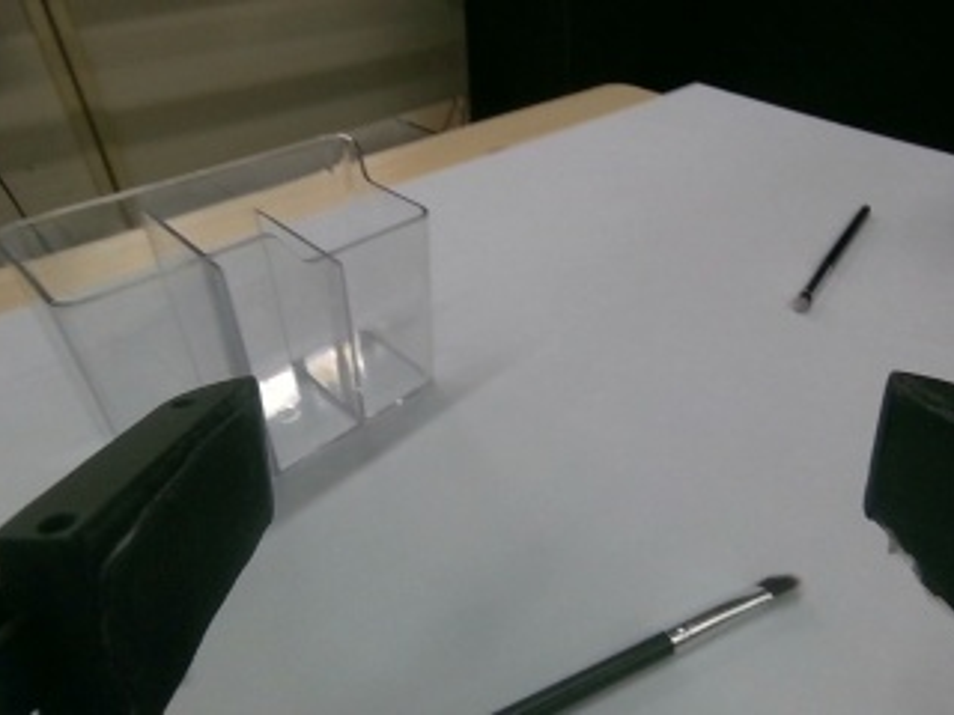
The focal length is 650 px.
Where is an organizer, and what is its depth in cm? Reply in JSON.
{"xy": [242, 269], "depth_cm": 19.6}
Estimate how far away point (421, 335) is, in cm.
27.4
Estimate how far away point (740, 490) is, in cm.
25.4
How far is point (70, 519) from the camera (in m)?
0.054
